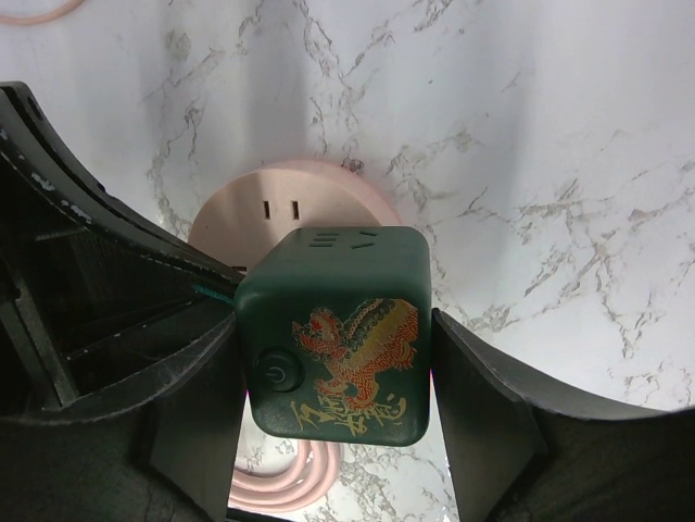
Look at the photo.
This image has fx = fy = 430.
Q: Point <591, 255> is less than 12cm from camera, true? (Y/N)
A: N.
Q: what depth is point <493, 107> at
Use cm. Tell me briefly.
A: The camera is separated from point <493, 107> by 17.1cm.
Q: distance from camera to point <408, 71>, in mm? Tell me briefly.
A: The camera sees point <408, 71> at a depth of 173mm.
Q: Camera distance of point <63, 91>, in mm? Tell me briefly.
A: In camera coordinates, point <63, 91> has a depth of 212mm.
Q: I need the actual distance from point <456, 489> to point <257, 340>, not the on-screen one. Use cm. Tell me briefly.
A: The distance from point <456, 489> to point <257, 340> is 6.8cm.
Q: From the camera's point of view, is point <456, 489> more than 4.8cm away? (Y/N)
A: Y.
